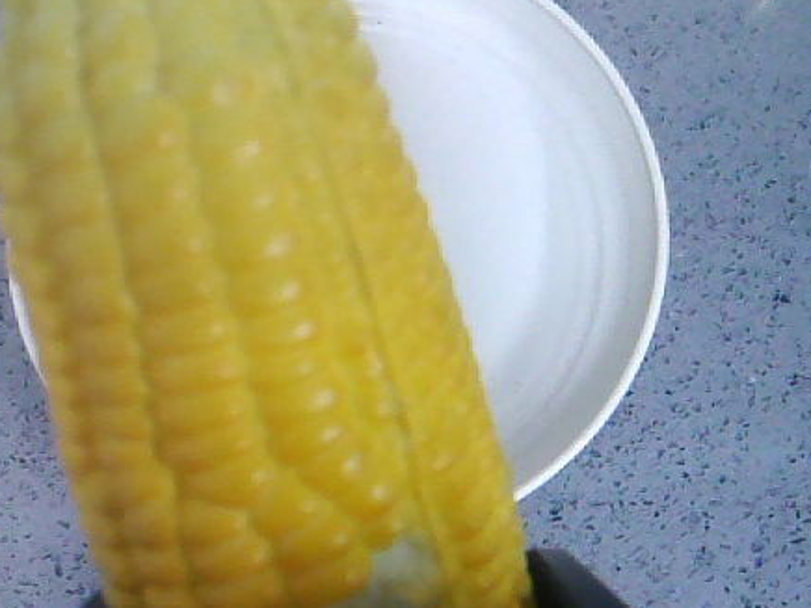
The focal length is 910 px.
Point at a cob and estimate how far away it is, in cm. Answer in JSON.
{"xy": [285, 467], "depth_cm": 8.4}
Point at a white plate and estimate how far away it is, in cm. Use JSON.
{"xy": [518, 118], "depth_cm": 29.7}
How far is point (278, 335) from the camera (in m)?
0.082
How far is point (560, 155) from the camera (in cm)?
29.2
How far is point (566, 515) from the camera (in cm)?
27.9
